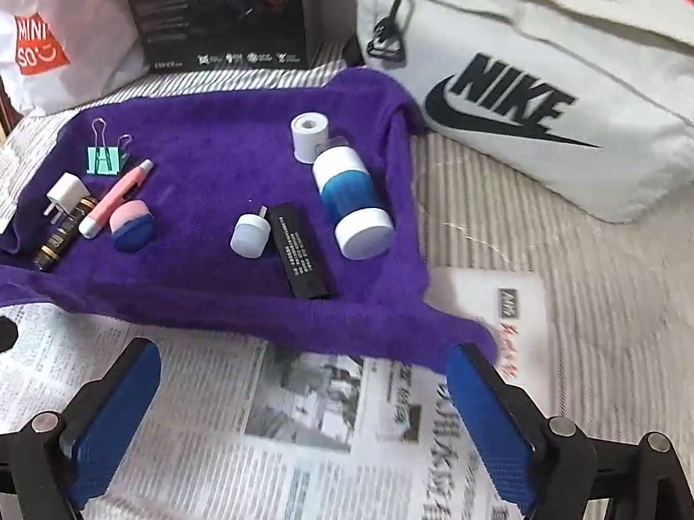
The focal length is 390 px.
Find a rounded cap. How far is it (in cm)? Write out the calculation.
Location: (364, 234)
Endpoints: (338, 243), (392, 225)
Size in the image = √((392 − 338)² + (243 − 225)²) = 57 px
True size ≈ 3.5 cm
Distance = focal length × true size ÷ size in the image = 390 × 3.5 ÷ 57 = 23.9 cm
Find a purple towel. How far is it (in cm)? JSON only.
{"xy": [221, 150], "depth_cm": 33.2}
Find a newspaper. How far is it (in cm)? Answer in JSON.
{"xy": [284, 486], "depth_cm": 17.6}
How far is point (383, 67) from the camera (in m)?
0.31
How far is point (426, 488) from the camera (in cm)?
16.7
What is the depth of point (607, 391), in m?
0.18
